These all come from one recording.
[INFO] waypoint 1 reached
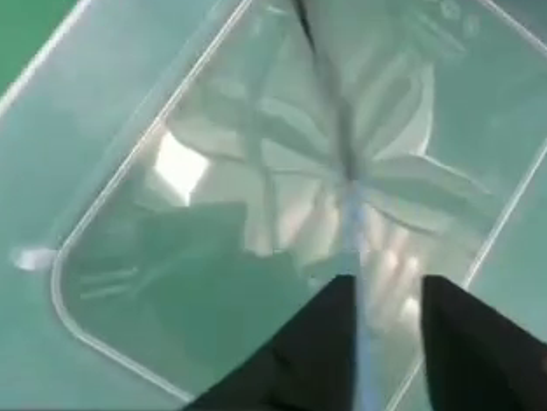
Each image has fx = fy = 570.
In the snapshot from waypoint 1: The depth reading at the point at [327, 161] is 0.186 m.
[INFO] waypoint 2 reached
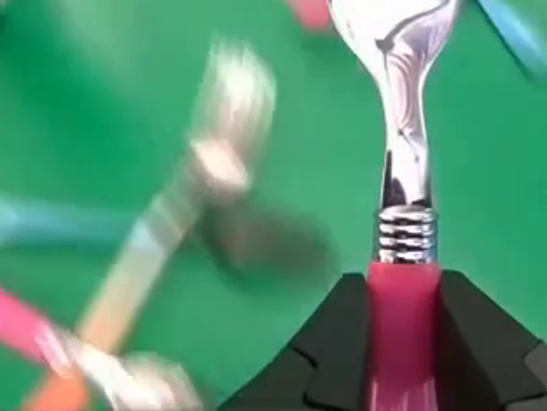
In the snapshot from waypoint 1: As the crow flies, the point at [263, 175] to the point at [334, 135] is 0.027 m.
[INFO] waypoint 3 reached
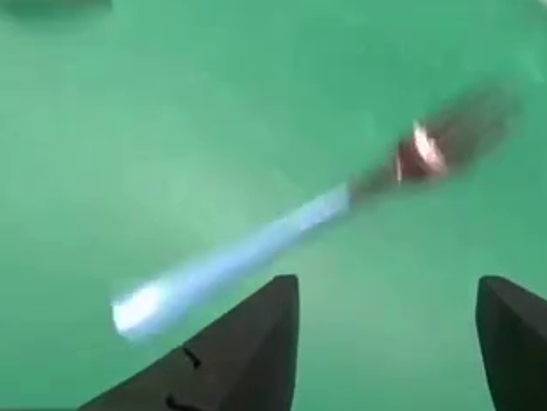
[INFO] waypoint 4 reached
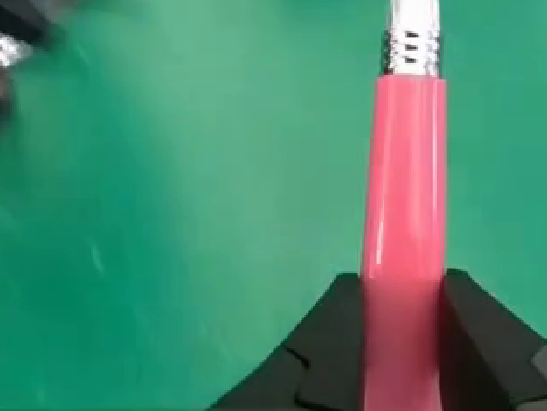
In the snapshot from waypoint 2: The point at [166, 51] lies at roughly 0.341 m from the camera.
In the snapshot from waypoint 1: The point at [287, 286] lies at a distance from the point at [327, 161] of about 0.042 m.
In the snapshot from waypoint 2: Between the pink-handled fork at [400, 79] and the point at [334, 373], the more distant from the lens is the pink-handled fork at [400, 79].
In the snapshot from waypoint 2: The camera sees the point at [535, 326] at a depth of 0.201 m.
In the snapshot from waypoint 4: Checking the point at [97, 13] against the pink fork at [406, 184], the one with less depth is the pink fork at [406, 184].
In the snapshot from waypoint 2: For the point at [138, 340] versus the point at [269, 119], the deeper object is the point at [269, 119].
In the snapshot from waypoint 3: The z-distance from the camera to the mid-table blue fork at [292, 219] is 0.254 m.
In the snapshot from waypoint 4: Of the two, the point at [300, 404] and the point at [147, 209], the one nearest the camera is the point at [300, 404].
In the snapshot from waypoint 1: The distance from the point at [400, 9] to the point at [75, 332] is 0.149 m.
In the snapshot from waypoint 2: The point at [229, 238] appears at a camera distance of 0.255 m.
